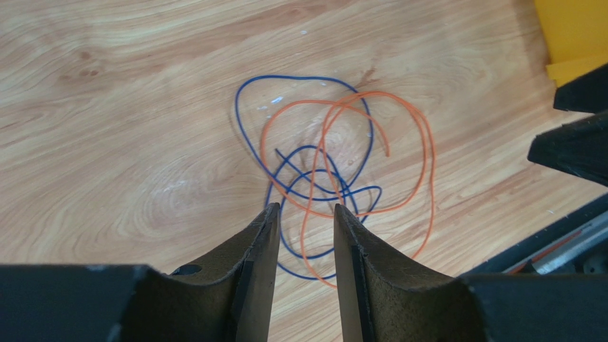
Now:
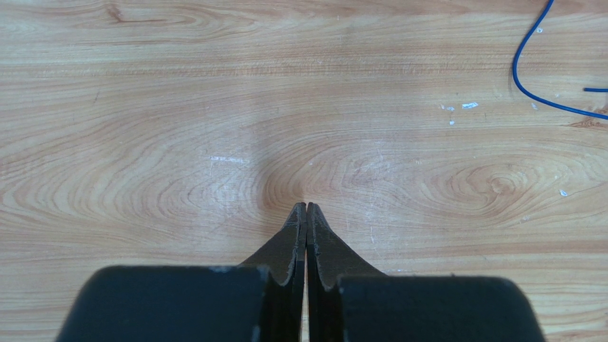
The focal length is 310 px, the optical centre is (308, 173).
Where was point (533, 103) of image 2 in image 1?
[321, 82]
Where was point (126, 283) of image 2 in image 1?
on the gripper
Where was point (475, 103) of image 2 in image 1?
[280, 97]
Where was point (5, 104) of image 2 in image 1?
out of view
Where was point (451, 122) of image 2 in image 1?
[268, 116]
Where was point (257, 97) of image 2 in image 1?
[118, 151]
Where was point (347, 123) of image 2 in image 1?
[193, 145]
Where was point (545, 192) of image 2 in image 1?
[357, 138]
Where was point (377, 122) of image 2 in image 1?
[215, 136]
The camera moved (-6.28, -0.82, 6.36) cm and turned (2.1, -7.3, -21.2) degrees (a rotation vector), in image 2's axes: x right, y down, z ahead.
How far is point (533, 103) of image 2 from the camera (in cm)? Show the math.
Same point in image 1: (321, 82)
Lens distortion: small
Without the rotation = (321, 82) rotated by (-2.1, 7.3, 21.2) degrees = (390, 110)
Disparity in x = 390 - 533 = -143 px
Pixels from centre = 390 - 308 = 82 px
Depth = (focal length · move right - pixels from centre · move ahead) / disparity = (310 · (-6.28) - 82 · 6.36) / (-143) = (-1946.8 - 521.52) / (-143) = -2468.32 / (-143) = 17.3 cm
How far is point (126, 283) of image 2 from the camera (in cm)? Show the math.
Same point in image 1: it moves with the camera, so can't triangulate
Depth ≈ 3.1 cm
